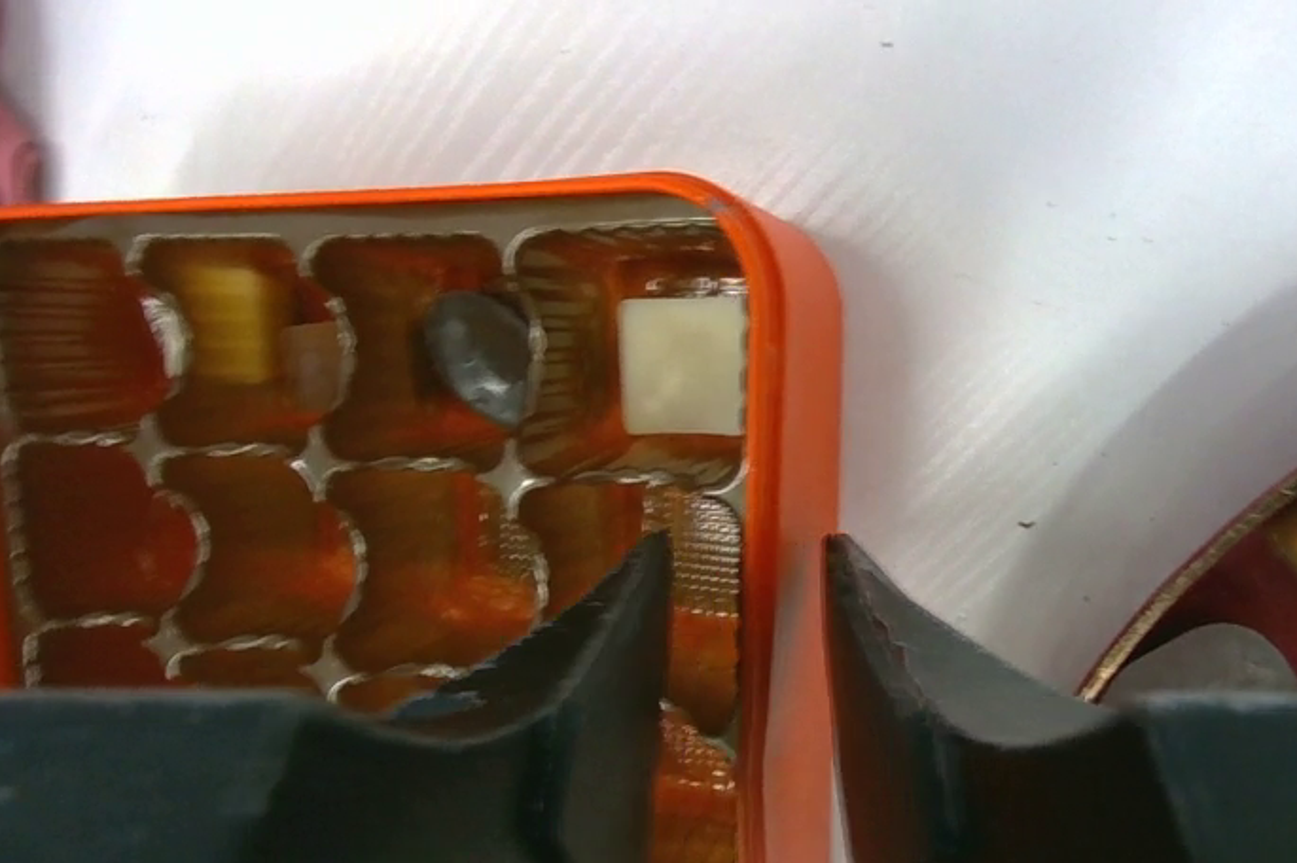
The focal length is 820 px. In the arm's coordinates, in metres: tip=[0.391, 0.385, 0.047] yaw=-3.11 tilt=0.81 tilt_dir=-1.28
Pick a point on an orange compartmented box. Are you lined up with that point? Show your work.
Orange compartmented box: pixel (252, 519)
Where the gripper would land if lowered vertically: (786, 515)
Error right in the picture ~ -0.113 m
Error up in the picture ~ 0.001 m
Picture right, in the arm's axes = (cos(yaw), sin(yaw)) = (cos(-3.11), sin(-3.11)) = (-1.000, -0.032)
Picture up, in the arm's axes = (-sin(yaw), cos(yaw)) = (0.032, -1.000)
Move = error right * picture right + error up * picture up = -0.113 * (-1.000, -0.032) + 0.001 * (0.032, -1.000) = (0.113, 0.003) m
New position = tip + move = (0.391, 0.385) + (0.113, 0.003) = (0.504, 0.388) m
Length of the move = sqrt(0.113**2 + 0.003**2) = 0.113 m
Lined up (within 0.02 m)? 0.113 >= 0.02, so no
